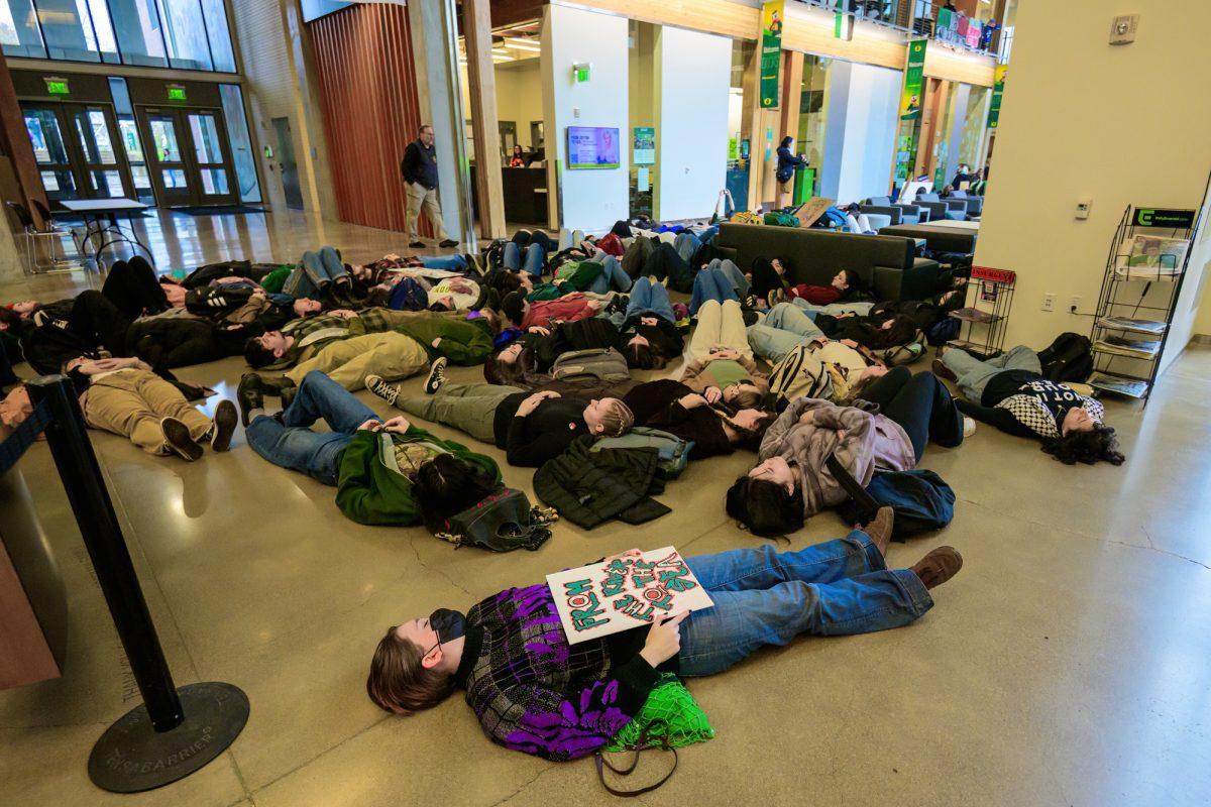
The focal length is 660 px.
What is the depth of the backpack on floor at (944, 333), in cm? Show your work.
Edge pixels: (927, 339), (961, 322)
Actual span: about 33.4 cm
Apparent span = sqrt((961 - 927)^2 + (339 - 322)^2) = 38 px
Distance from the camera = focal length * actual span / apparent span = 660 * 33.4 / 38 = 580.1 cm
